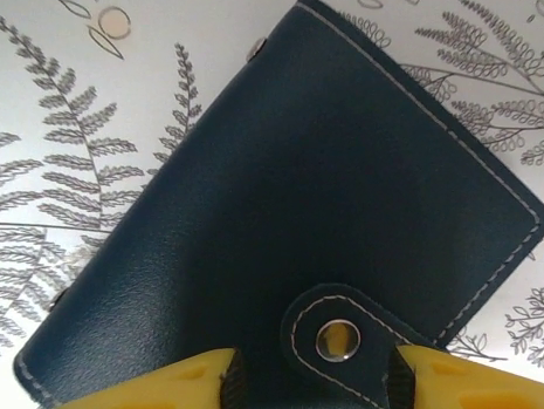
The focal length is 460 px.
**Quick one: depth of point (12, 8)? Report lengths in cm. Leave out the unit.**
11.0

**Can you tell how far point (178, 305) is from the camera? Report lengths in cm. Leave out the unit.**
10.2

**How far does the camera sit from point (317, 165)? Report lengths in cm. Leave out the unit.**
9.6

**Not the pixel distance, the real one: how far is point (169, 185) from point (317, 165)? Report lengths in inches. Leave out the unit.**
1.3

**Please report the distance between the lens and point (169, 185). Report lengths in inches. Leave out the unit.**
4.0

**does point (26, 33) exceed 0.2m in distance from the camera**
no

